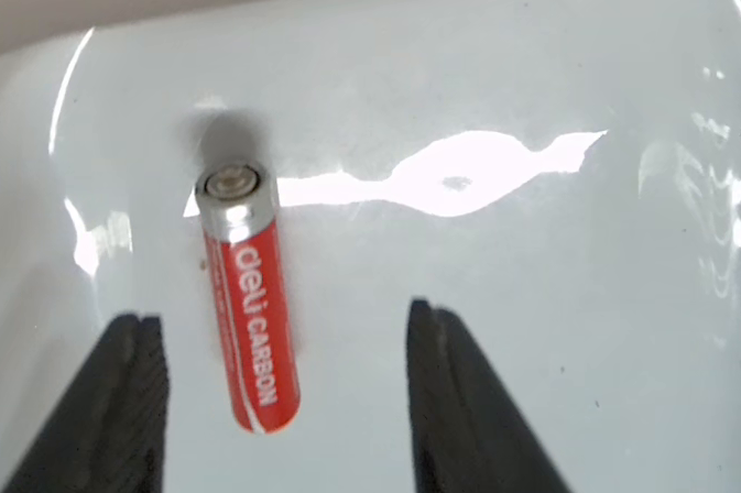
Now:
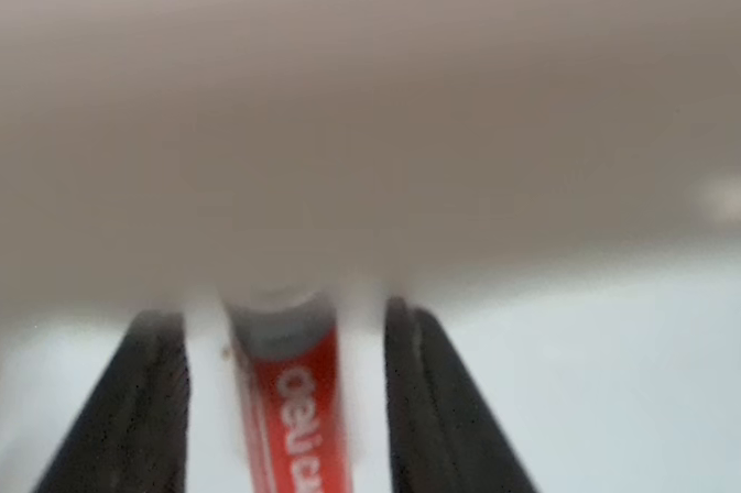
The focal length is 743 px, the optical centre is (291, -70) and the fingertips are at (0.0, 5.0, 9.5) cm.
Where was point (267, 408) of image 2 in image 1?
[230, 283]
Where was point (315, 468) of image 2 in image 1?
[264, 326]
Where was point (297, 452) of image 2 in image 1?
[252, 313]
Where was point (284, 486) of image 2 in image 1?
[243, 343]
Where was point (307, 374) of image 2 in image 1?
[256, 252]
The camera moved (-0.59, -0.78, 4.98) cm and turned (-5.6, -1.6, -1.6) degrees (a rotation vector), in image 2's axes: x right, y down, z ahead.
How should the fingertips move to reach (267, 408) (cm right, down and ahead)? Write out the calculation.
In image 1: (230, 283)
Lens distortion: small
Without the rotation = (230, 283) rotated by (5.6, 1.6, 1.6) degrees = (244, 196)
Shift in y = 196 - 408 = -212 px
Pixels from centre = 196 - (-70) = 266 px
Depth = (focal length × move down - pixels from centre × move ahead) / shift = (743 × (-0.78) - 266 × 4.98) / (-212) = (-579.54 - 1324.68) / (-212) = -1904.22 / (-212) = 9.0 cm
Right of the camera ≈ -0.3 cm
Down from the camera ≈ 5.4 cm
Offset = (right, down, depth) - fingertips = (-0.3, 5.4, 9.0) - (0.0, 5.0, 9.5) = (-0.3, 0.4, -0.5) cm
Would the fingertips close on that exact spot? yes
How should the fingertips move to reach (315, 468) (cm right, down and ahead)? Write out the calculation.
In image 1: (264, 326)
Lens distortion: small
Without the rotation = (264, 326) rotated by (5.6, 1.6, 1.6) degrees = (276, 236)
Shift in y = 236 - 468 = -232 px
Pixels from centre = 236 - (-70) = 306 px
Depth = (focal length × move down - pixels from centre × move ahead) / shift = (743 × (-0.78) - 306 × 4.98) / (-232) = (-579.54 - 1523.88) / (-232) = -2103.42 / (-232) = 9.1 cm
Right of the camera ≈ 0.3 cm
Down from the camera ≈ 6.1 cm
Offset = (right, down, depth) - fingertips = (0.3, 6.1, 9.1) - (0.0, 5.0, 9.5) = (0.3, 1.1, -0.4) cm
Would the fingertips close on that exact spot? yes
